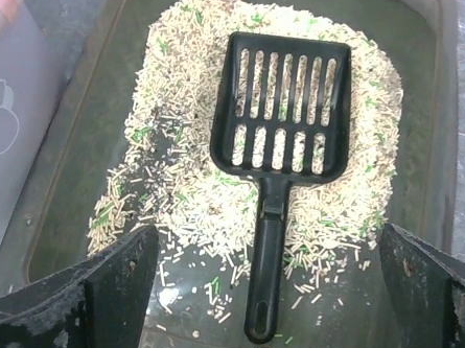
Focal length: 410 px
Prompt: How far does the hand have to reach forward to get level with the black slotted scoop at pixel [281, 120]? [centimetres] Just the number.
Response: 17.3

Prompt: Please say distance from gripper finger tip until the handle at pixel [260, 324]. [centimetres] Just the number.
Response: 14.5

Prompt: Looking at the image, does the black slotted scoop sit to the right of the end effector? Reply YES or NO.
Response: YES

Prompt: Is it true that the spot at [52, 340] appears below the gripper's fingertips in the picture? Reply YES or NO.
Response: YES

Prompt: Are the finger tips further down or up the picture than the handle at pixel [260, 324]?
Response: up

